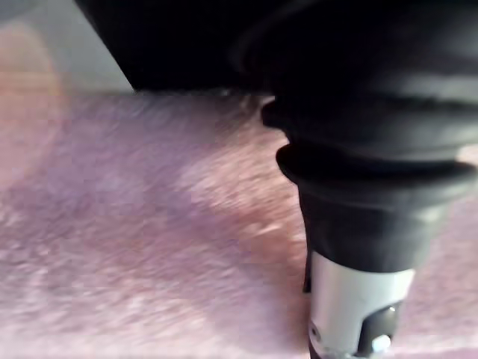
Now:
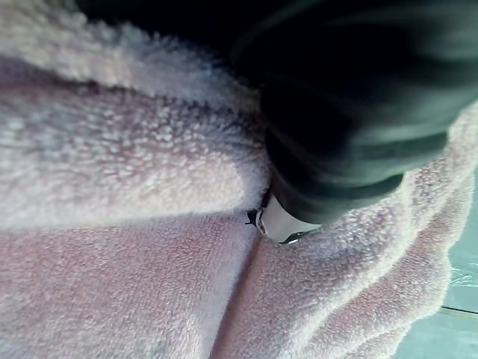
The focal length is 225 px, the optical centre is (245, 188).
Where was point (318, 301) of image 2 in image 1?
out of view
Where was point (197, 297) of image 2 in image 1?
out of view
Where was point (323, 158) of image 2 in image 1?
moved
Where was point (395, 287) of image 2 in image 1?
out of view
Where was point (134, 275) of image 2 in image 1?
out of view
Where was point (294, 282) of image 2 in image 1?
out of view
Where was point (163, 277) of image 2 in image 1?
out of view
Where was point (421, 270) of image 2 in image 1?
out of view
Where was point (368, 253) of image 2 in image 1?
out of view
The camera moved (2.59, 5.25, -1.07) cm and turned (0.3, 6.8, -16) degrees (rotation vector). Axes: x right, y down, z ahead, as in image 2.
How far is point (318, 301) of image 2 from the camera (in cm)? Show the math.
In image 1: out of view, so can't triangulate
Estimated depth ≈ 9.6 cm
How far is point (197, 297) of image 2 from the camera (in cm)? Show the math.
In image 1: out of view, so can't triangulate
Estimated depth ≈ 10.5 cm
